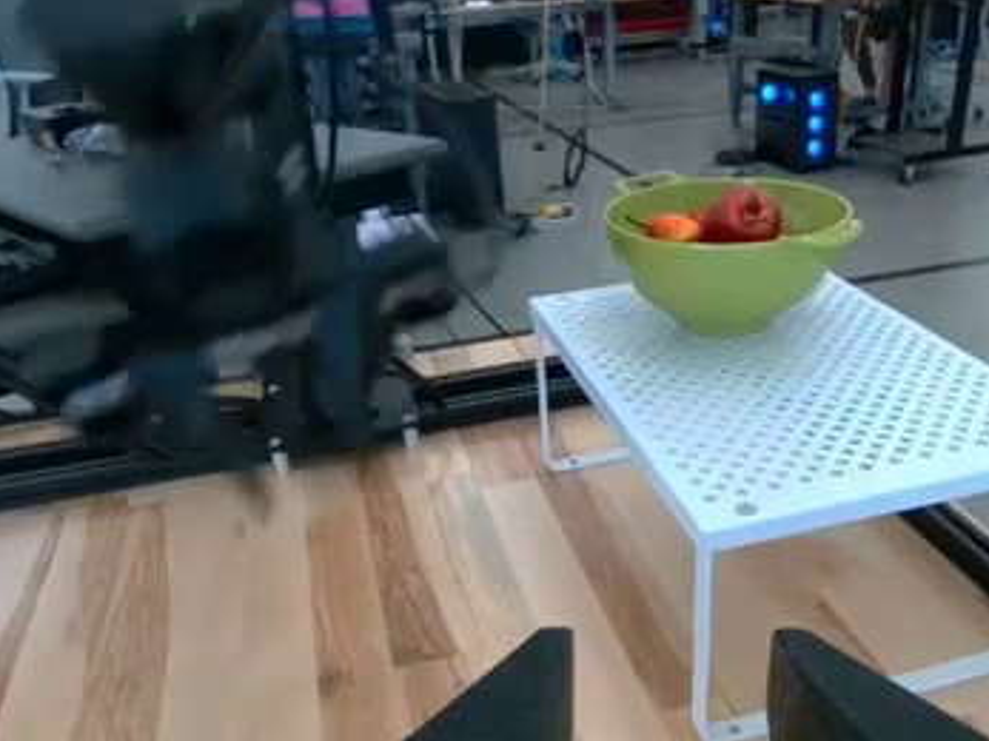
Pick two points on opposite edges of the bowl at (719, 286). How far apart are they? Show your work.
True span ≈ 12.4 cm
Edge pixels: (614, 249), (828, 263)
Apparent span = √((828 - 614)² + (263 - 249)²) = 214 px
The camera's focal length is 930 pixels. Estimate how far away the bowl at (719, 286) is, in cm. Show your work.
Depth = focal length × true span / apparent span = 930 × 12.4 / 214 = 53.9 cm
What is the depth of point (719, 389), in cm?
52.0
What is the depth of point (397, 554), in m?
0.637
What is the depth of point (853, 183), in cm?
481.4
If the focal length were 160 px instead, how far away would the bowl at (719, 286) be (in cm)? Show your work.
Depth = focal length × true span / apparent span = 160 × 12.4 / 214 = 9.3 cm
